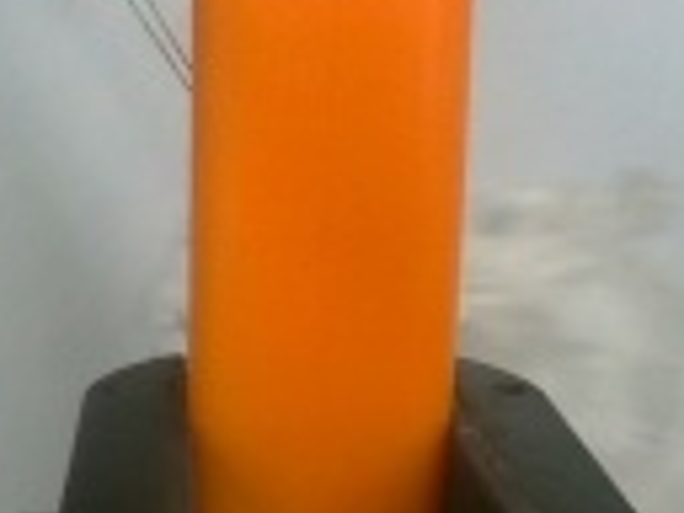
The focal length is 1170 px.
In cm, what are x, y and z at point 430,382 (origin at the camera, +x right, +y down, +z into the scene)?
(0.7, 1.0, 9.1)

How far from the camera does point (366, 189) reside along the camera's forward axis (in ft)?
0.29

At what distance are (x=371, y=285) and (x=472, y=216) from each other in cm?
18.7

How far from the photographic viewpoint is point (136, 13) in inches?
11.93

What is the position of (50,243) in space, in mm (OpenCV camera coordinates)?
(-68, -3, 265)

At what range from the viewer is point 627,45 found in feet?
0.98

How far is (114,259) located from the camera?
26.3 centimetres

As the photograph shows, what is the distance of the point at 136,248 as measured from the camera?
265 mm

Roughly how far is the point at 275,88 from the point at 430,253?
1.7cm

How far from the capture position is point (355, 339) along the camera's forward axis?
8.8cm

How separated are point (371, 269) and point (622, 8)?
0.24m

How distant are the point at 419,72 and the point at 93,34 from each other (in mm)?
227

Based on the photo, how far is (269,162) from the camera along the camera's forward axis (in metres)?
0.09

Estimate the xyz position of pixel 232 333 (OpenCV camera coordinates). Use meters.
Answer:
(-0.008, 0.006, 0.088)

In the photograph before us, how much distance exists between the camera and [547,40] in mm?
301

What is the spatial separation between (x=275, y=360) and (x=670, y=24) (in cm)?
24.1

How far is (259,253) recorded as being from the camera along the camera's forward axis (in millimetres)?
87
